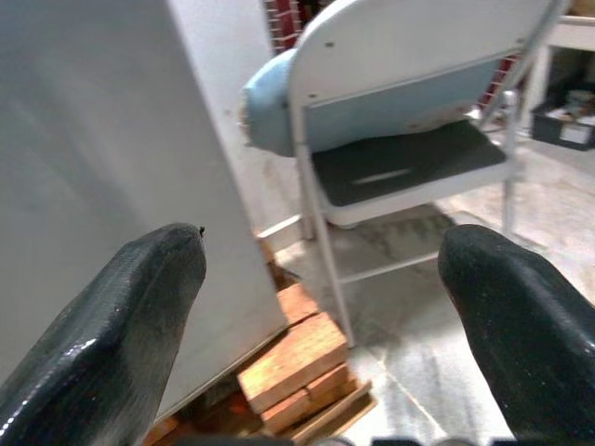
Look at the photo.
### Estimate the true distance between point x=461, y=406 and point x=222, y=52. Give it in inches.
36.9 in.

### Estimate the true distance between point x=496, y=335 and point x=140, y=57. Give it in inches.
17.5 in.

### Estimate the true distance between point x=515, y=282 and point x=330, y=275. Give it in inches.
30.4 in.

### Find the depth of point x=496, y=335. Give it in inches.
3.0 in.

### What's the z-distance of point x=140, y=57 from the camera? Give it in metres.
0.408 m.

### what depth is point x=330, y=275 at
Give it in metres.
0.836 m.

